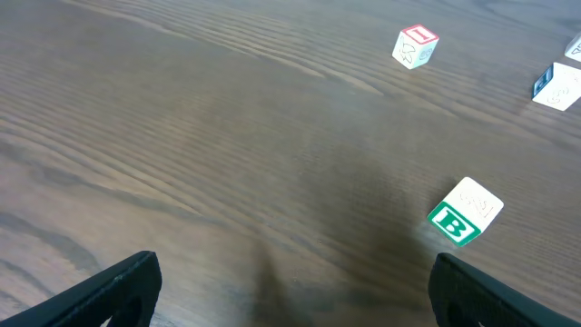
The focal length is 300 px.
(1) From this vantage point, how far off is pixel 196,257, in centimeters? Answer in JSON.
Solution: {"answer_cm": 19.4}
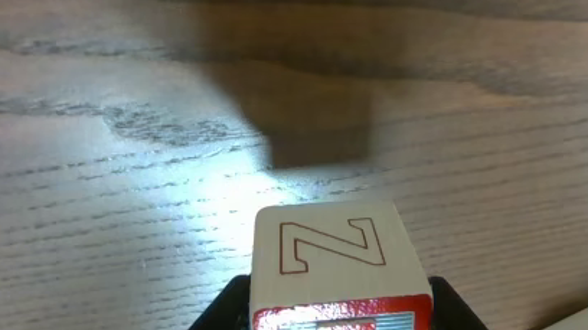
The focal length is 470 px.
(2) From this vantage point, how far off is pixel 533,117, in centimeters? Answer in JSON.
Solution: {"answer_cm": 12.5}
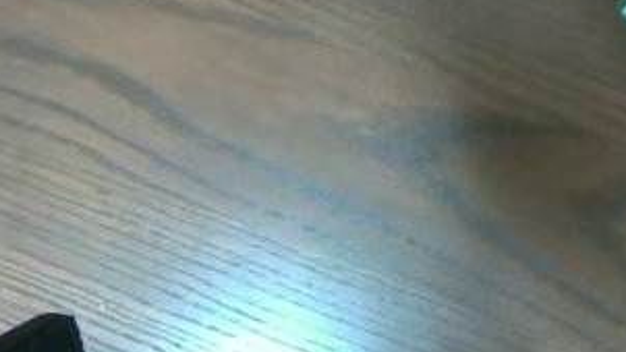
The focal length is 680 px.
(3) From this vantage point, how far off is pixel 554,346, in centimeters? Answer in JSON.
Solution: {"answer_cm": 29.9}
